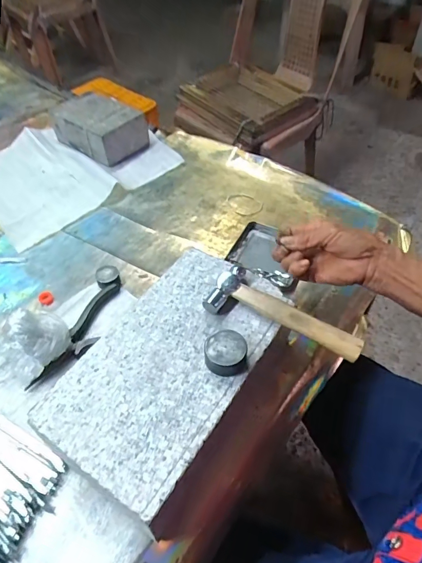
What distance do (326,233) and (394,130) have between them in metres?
1.76

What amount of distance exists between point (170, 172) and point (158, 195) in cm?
6.1

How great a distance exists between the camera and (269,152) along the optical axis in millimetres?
1193

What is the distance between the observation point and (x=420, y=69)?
2.06 meters

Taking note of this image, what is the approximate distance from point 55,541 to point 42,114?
2.804 feet

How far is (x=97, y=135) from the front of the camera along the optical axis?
2.309 feet

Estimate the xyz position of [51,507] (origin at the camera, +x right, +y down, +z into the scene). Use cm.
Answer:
(-14.7, 20.7, 36.1)

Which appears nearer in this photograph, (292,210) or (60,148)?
(292,210)

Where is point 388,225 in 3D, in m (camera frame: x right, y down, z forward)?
(0.274, -0.086, 0.605)

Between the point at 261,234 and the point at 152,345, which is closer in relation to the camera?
the point at 152,345

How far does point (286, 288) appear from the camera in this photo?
1.684 feet

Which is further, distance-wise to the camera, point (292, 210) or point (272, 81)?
point (272, 81)

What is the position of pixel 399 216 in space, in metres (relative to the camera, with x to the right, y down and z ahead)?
(0.703, -0.245, 1.471)

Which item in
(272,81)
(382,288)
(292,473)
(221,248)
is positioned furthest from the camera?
(272,81)

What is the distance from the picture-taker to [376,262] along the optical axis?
0.41m

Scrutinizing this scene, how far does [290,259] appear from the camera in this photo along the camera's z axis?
449 millimetres

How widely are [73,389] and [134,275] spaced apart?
21.8 cm

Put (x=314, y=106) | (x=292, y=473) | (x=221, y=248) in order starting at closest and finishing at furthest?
1. (x=221, y=248)
2. (x=292, y=473)
3. (x=314, y=106)

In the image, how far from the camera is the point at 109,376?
0.36 metres

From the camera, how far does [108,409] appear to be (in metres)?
0.34

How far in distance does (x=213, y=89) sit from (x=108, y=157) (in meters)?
0.81

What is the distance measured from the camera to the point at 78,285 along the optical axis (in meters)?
0.55

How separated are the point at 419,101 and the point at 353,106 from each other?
0.32 metres
